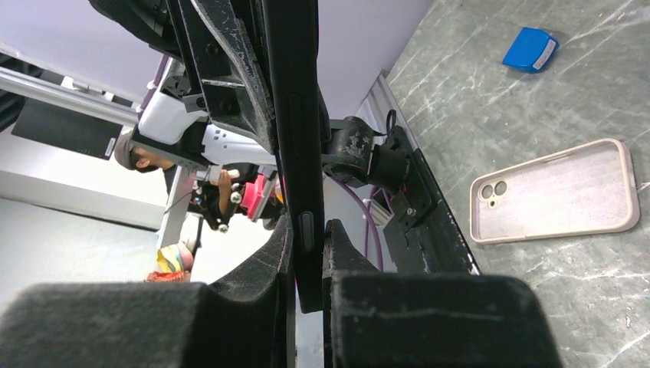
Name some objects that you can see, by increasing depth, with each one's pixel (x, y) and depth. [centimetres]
- beige phone case: [589, 188], 27.7 cm
- blue box: [533, 48], 34.9 cm

